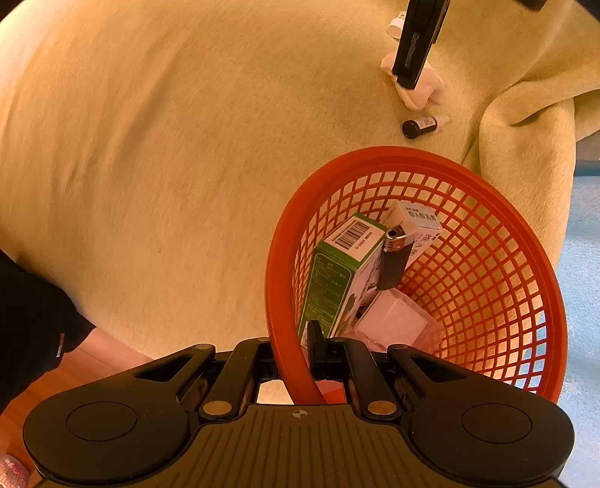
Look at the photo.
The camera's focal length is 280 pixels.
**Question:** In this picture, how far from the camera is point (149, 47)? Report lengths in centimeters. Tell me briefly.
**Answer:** From the lens, point (149, 47) is about 16.6 centimeters away.

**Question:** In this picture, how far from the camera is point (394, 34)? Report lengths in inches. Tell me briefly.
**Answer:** The depth of point (394, 34) is 8.7 inches.

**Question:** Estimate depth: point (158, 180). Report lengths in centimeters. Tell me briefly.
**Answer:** Point (158, 180) appears at a camera distance of 19.0 centimeters.

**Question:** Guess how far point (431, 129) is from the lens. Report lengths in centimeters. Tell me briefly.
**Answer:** The distance between the lens and point (431, 129) is 23.8 centimeters.

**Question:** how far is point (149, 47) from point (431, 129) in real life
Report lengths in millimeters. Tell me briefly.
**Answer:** Point (431, 129) and point (149, 47) sit about 288 millimeters from each other.

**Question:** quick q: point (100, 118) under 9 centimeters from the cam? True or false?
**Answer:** false

